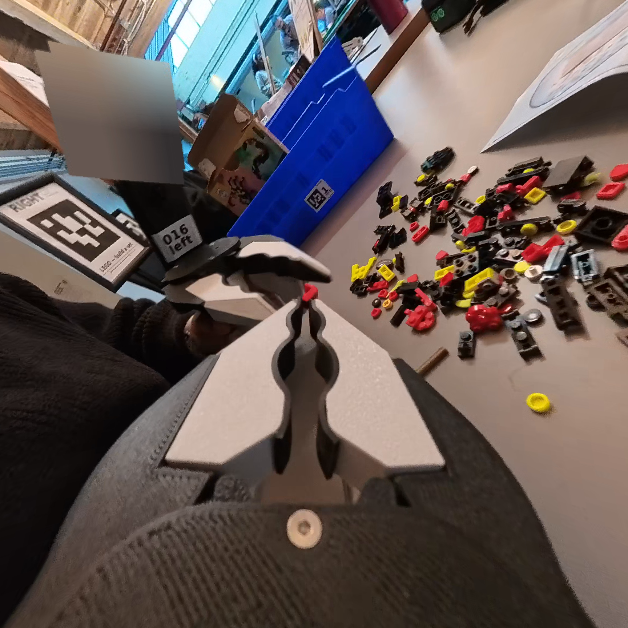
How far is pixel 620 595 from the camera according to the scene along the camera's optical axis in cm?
8.7

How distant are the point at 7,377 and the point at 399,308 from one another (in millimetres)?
287

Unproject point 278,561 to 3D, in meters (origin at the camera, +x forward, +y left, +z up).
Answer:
(0.044, 0.006, -0.039)

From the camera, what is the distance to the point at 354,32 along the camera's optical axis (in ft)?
12.46

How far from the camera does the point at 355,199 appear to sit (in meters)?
0.42

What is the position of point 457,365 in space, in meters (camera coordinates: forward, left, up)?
(0.168, -0.081, -0.030)

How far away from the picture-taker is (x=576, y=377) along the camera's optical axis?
126 millimetres

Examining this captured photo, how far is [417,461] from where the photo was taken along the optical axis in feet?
0.21

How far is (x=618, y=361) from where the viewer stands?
0.12m

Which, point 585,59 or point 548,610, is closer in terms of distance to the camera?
point 548,610

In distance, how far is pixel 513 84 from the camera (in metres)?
0.29

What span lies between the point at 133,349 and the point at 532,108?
452mm

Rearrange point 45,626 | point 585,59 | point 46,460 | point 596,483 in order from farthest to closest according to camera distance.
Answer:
point 585,59
point 46,460
point 596,483
point 45,626

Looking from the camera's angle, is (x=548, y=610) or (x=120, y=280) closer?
(x=548, y=610)

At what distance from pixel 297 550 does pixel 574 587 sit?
0.11 meters

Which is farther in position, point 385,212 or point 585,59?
point 385,212

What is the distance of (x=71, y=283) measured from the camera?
3328 millimetres

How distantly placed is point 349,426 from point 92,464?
0.23 meters

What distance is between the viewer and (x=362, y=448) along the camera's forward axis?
0.07m

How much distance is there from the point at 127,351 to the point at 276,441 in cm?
36.8

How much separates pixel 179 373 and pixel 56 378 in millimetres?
143

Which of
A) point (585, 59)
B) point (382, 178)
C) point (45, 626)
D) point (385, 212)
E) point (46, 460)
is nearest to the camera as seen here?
point (45, 626)

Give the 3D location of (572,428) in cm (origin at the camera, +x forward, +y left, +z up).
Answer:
(11.7, -10.2, -4.6)
